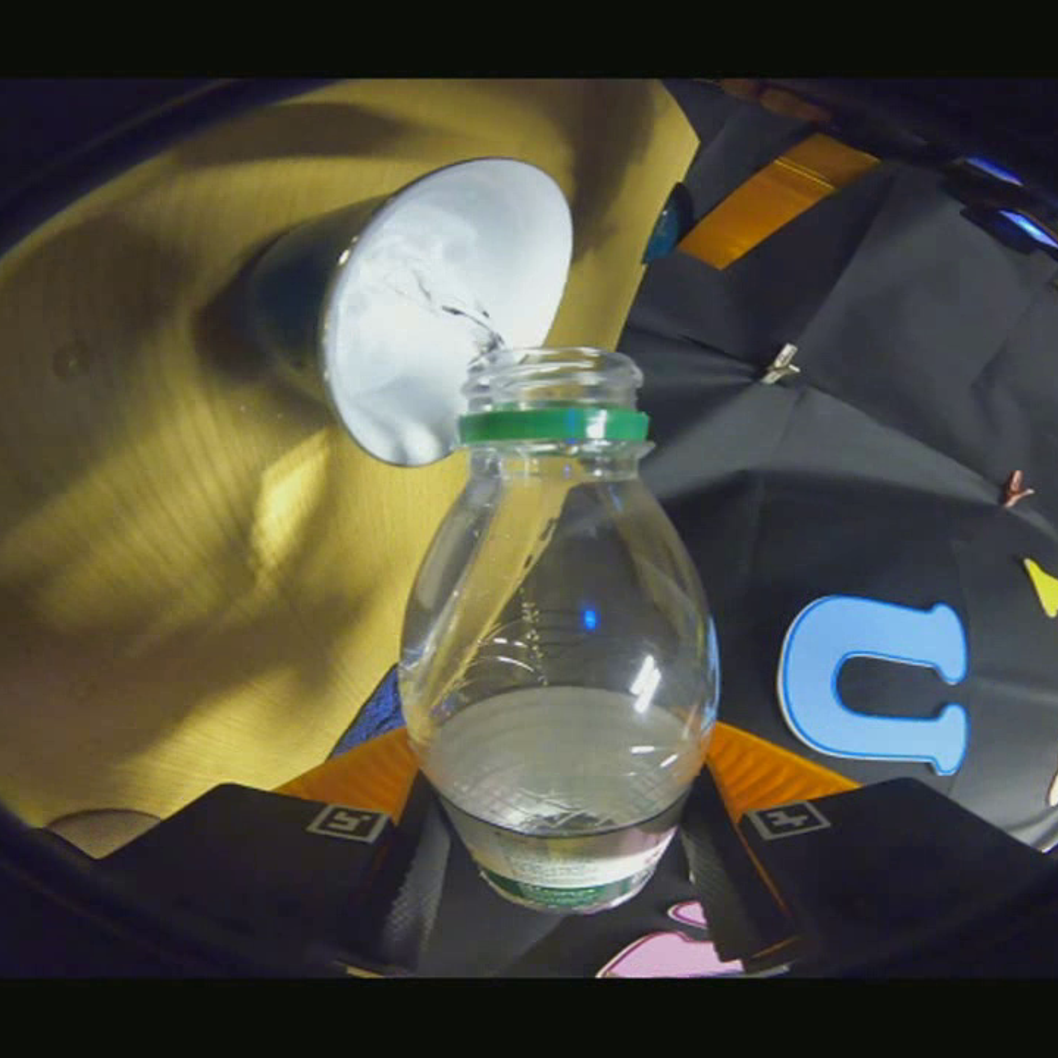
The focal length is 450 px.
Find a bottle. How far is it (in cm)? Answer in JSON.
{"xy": [556, 670], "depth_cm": 7.8}
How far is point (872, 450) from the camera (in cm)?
49.8
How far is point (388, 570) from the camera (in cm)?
21.9
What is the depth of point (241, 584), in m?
0.115
